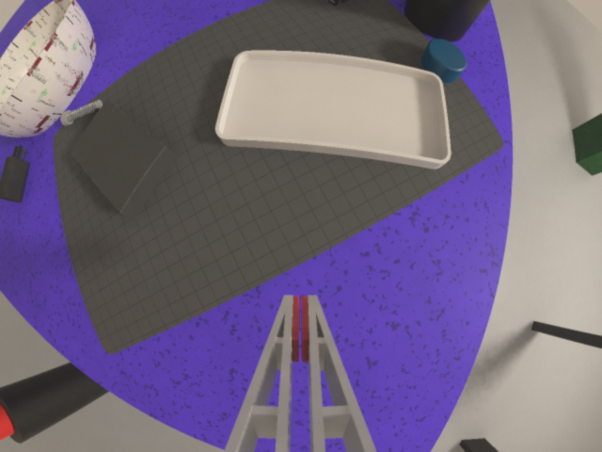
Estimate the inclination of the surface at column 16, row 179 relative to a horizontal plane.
89 degrees
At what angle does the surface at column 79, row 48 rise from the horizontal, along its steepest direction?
79 degrees
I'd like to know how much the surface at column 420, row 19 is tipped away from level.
86 degrees
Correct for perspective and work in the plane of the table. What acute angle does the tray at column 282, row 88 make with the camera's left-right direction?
6 degrees
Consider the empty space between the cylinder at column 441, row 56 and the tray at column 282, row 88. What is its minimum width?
0.6 centimetres
